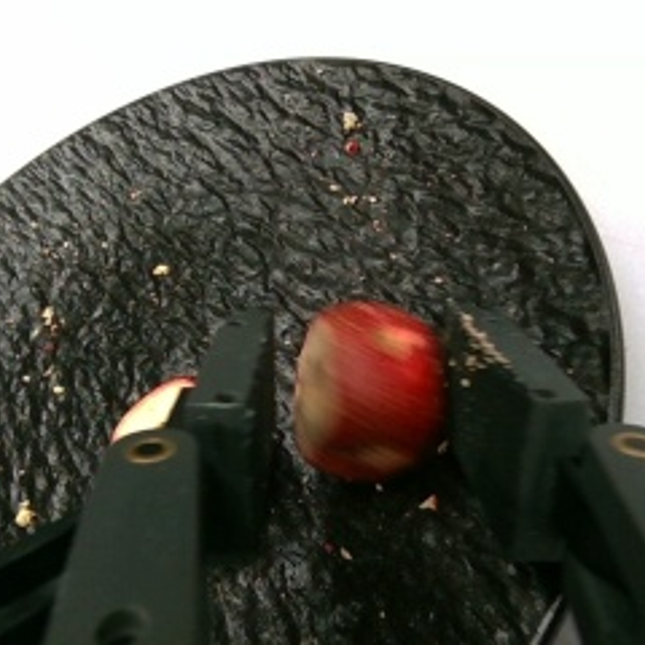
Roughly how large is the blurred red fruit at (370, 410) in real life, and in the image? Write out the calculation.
Physical size ≈ 2.8 cm
Endpoints: (370, 302), (370, 479)
Size in the image = 479 - 302 = 177 px
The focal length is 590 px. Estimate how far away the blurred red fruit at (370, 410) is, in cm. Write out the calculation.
Depth = focal length * physical size / size in the image = 590 * 2.8 / 177 = 9.3 cm
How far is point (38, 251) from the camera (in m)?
0.188
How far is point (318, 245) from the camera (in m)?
0.150
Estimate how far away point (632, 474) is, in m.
0.061
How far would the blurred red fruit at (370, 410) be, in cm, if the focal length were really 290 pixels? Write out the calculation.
Depth = focal length * physical size / size in the image = 290 * 2.8 / 177 = 4.6 cm
